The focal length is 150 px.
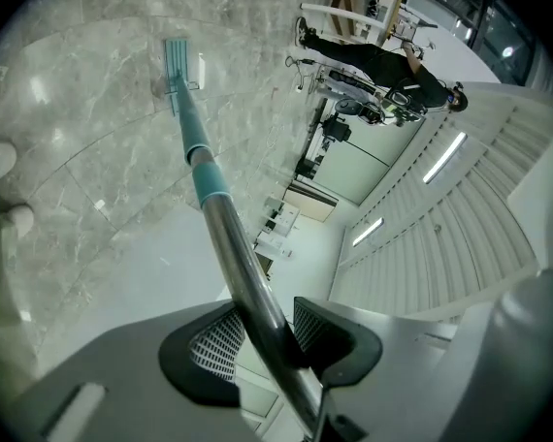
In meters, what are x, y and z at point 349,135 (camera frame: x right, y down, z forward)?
(2.052, -2.413, 3.588)

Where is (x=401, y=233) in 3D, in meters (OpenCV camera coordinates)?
(2.736, 0.231, 2.678)

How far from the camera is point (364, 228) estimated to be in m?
4.447

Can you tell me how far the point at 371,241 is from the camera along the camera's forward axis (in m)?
3.475

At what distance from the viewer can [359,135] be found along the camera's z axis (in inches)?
139.29

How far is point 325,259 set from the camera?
4563 millimetres

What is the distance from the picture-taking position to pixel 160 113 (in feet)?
1.466

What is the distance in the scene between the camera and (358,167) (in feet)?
13.744

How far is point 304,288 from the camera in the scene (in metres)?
3.884

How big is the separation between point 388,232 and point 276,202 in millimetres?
2687

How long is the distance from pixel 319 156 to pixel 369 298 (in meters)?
4.184

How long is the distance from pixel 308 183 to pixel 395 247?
3.508 metres

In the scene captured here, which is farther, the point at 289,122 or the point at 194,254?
the point at 289,122

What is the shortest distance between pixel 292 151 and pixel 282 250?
2.752 m

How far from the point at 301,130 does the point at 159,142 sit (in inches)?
114.98

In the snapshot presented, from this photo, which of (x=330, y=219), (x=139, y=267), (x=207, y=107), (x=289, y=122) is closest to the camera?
(x=139, y=267)

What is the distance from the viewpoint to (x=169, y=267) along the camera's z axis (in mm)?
606

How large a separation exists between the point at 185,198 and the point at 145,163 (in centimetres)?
39.2

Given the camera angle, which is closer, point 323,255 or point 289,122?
point 289,122

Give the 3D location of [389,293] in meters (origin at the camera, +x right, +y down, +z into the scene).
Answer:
(2.090, 1.290, 2.139)

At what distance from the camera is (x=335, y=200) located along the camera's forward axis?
5105 millimetres

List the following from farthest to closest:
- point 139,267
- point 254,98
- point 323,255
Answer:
1. point 323,255
2. point 254,98
3. point 139,267
